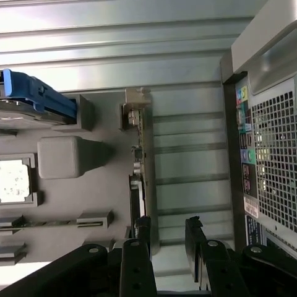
Give me the range from the camera to the gpu at <139, 155>. Reply in plain English.
Answer:
Roughly 229 mm from the viewpoint.
Find the distance between the spot at <226, 210> and the camera. Reply in plain English.
Answer:
It's about 309 mm away.
Find how much deeper the spot at <119, 20> is than the spot at <287, 242> in this image. Reply in plain English.
Answer:
Close to 112 mm.
camera distance: the spot at <229, 225> less than the spot at <63, 152>? True or false?
Answer:
False.
How much farther from the camera is the spot at <17, 142> than the spot at <251, 28>? Reply in plain English.
Answer:
That's about 101 mm.
